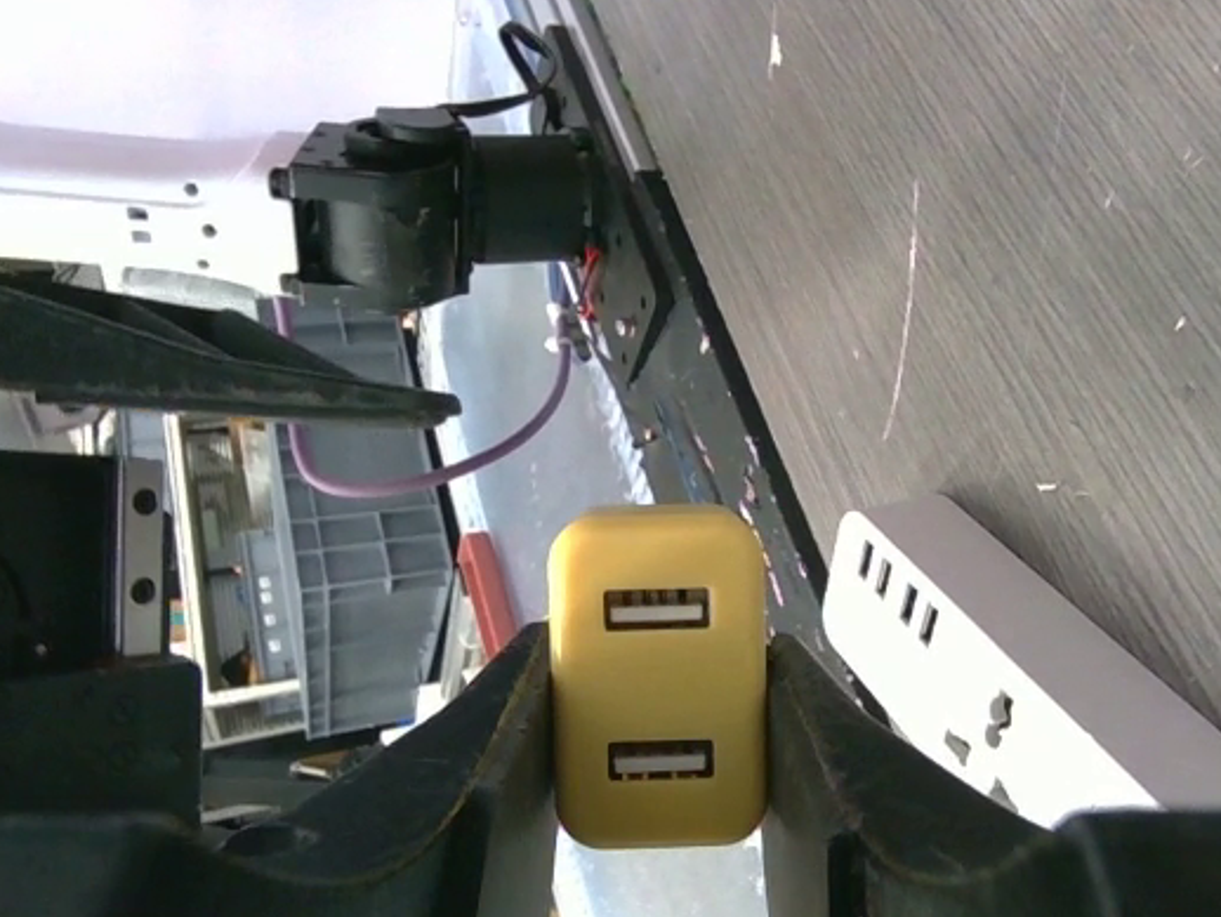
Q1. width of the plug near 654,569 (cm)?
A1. 2.5

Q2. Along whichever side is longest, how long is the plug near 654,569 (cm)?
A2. 4.0

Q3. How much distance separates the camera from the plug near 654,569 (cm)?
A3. 12.0

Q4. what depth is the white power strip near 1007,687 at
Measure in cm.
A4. 24.3

